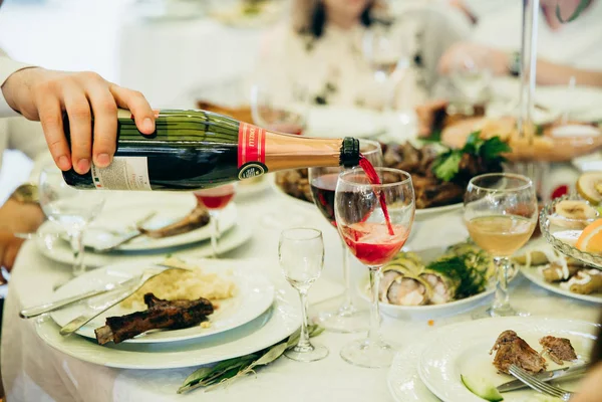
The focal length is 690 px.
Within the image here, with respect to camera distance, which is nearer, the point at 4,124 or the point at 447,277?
the point at 447,277

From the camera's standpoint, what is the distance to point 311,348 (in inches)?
39.9

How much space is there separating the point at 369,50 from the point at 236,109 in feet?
1.72

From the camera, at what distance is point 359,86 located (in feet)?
10.5

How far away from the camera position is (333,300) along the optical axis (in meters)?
1.20

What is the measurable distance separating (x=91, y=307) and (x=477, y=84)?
150 centimetres

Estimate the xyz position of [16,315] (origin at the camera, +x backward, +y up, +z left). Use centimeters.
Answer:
(-129, -21, 53)

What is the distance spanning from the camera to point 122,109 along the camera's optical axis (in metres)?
1.03

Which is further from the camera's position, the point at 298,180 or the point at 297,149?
the point at 298,180

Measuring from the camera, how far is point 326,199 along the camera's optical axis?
45.1 inches

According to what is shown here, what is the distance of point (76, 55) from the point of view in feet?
20.9

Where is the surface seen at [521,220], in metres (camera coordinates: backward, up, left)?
(-1.07, -0.03, -0.34)

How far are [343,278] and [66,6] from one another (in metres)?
7.46

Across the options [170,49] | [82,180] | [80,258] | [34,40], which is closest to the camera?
[82,180]

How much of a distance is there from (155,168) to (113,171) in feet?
0.21

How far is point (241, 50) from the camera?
462 centimetres

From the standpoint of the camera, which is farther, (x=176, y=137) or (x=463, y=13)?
(x=463, y=13)

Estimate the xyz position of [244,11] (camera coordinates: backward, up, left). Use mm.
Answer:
(-4746, 1292, 387)

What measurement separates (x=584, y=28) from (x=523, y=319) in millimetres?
3196

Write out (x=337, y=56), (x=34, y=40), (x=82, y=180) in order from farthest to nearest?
(x=34, y=40), (x=337, y=56), (x=82, y=180)

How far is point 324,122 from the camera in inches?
88.2

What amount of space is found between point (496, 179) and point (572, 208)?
0.42 feet

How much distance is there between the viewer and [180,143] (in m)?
1.06
